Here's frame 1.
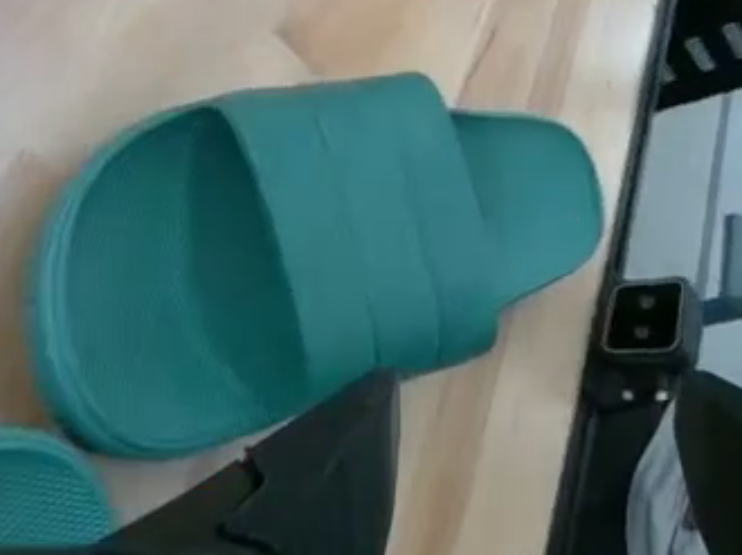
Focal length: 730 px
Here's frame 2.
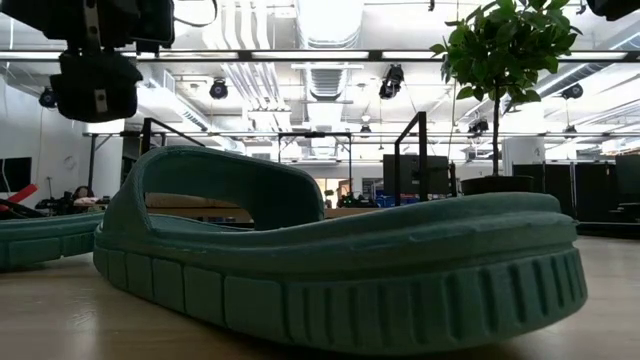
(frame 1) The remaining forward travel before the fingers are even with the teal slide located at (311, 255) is ten centimetres.
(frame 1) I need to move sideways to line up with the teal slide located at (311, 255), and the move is six centimetres left.
